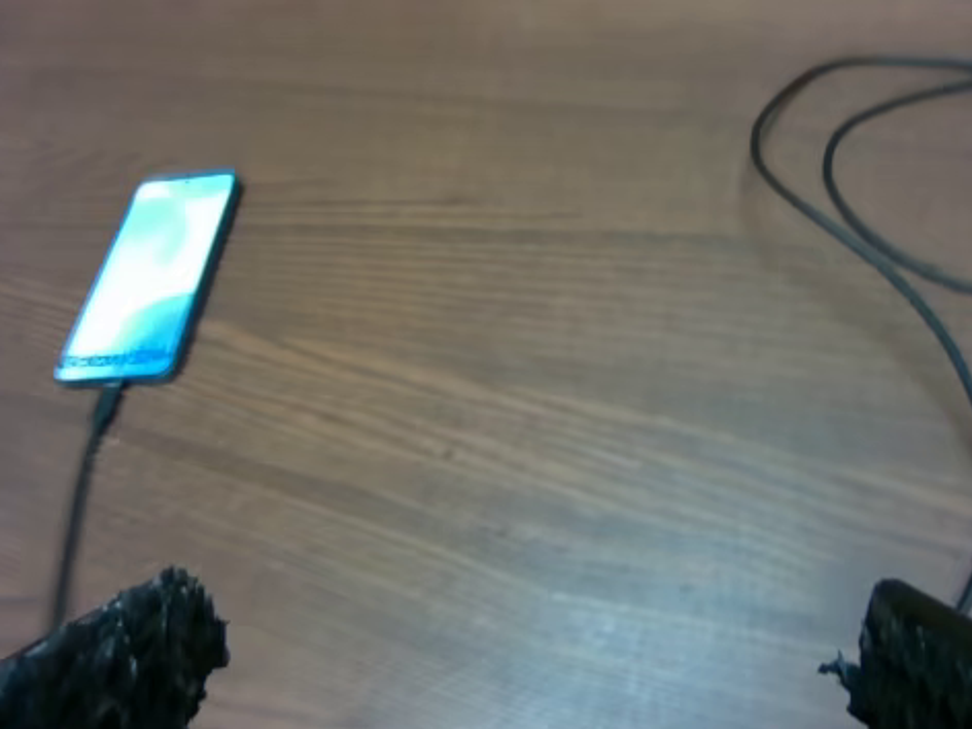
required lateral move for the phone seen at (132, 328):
left
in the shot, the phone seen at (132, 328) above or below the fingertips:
above
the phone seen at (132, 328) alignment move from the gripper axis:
left: 24.5 cm and down: 7.1 cm
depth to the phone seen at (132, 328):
39.3 cm
